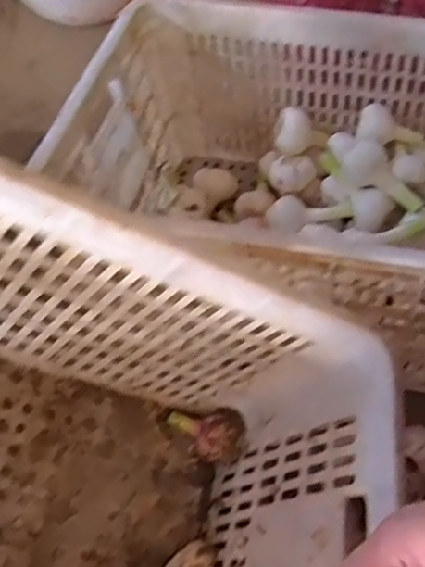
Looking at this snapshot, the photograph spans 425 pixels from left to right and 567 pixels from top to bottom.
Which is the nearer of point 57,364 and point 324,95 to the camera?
point 57,364

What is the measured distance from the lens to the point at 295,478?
22.68 inches

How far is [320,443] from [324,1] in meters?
0.799

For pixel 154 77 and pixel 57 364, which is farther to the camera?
pixel 154 77

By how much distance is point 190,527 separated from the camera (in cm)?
68.0

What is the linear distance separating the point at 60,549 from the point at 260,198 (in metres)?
0.468

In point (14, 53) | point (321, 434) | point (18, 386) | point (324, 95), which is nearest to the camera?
point (321, 434)

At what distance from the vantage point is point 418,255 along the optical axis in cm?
50.2

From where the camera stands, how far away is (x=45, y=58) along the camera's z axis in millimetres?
1140

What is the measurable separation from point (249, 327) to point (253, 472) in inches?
7.48

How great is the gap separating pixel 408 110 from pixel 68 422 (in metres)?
0.563

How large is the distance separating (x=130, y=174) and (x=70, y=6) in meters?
0.508

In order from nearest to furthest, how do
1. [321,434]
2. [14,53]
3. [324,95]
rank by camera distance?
[321,434]
[324,95]
[14,53]

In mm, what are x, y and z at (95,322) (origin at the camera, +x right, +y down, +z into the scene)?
(-99, 32, 563)

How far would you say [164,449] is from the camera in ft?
2.298

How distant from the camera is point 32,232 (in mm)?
446

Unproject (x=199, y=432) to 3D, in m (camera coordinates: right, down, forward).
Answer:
(-0.010, 0.160, 0.695)

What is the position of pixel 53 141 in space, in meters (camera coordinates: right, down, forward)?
(-0.158, -0.146, 0.634)

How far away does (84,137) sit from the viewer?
68.0cm

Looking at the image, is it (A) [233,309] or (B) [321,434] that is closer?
(A) [233,309]

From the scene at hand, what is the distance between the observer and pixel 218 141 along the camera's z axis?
926mm

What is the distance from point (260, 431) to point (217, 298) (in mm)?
224

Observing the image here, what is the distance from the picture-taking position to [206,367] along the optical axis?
0.616 metres
